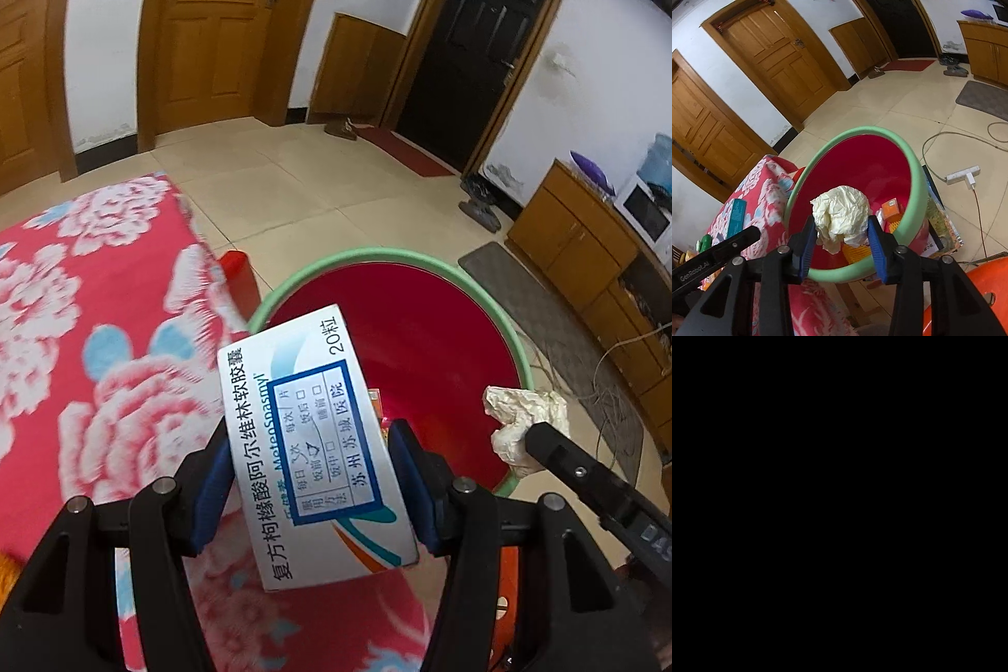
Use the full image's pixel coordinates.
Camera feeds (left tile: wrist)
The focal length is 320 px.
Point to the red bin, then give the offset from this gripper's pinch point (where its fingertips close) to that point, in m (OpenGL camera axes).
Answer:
(427, 352), offset (0.111, 0.020, -0.223)

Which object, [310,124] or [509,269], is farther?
[310,124]

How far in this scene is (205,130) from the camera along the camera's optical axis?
1.526m

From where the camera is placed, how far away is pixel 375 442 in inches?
3.45

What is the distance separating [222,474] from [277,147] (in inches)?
72.42

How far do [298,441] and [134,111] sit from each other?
5.868 ft

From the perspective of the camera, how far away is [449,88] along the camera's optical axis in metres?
1.742

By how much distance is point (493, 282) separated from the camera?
1267 millimetres

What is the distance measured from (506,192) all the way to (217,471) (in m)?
2.348

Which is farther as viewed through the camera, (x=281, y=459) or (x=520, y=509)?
(x=281, y=459)

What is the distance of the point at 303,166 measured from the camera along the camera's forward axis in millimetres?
1450

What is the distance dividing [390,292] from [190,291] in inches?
7.69

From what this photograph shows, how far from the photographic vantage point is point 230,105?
1.605 meters

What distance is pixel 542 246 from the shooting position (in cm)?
132.9

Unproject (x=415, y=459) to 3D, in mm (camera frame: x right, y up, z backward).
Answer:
(24, -37, -88)

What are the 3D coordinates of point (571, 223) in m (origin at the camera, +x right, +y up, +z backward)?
(1.133, 0.539, -1.144)

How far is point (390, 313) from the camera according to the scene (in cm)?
33.4

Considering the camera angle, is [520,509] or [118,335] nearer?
[520,509]
